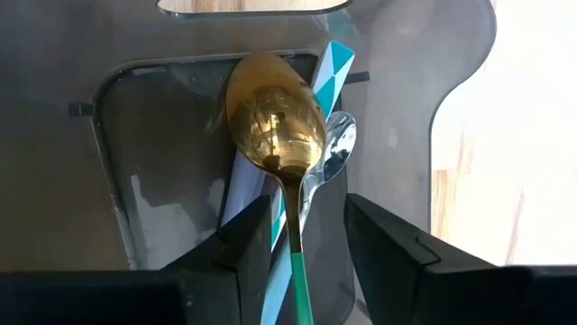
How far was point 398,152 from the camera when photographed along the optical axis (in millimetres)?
198

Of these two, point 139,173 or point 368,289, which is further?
point 139,173

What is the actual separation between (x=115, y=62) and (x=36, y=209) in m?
0.07

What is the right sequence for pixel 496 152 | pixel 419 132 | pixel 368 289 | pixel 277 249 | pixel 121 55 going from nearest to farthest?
1. pixel 368 289
2. pixel 121 55
3. pixel 277 249
4. pixel 419 132
5. pixel 496 152

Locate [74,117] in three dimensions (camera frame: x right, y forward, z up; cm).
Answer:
(-9.3, 12.7, 1.9)

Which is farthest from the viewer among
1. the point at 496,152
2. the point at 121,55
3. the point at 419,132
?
the point at 496,152

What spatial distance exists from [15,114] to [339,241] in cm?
17.8

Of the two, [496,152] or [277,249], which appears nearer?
[277,249]

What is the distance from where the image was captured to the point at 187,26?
138 mm

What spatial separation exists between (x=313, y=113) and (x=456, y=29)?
5.98 inches

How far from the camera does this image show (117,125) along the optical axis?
0.13 m

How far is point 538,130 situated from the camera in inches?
9.80

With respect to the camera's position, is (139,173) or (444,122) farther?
(444,122)

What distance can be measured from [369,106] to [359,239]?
0.11 m

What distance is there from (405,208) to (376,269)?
145 mm

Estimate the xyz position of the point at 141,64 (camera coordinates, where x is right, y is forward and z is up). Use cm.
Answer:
(-6.7, 13.3, 4.4)

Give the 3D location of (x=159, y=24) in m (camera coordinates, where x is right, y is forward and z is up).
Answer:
(-0.059, 0.134, 0.063)

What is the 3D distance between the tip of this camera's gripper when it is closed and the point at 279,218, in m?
0.04

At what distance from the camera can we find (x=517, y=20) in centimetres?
21.7

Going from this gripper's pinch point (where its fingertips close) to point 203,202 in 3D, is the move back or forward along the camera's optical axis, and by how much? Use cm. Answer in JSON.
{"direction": "forward", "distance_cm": 4.5}

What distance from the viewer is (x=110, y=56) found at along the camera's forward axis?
12.9 centimetres

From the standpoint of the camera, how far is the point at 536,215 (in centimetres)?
27.1

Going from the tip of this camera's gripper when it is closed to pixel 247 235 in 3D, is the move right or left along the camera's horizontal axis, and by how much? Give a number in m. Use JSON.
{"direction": "left", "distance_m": 0.020}

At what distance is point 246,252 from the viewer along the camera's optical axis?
0.213 feet

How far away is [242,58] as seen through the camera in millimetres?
150

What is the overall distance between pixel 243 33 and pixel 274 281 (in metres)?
0.13

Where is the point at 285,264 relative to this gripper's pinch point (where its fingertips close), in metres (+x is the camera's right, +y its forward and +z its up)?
(-0.012, 0.047, -0.036)
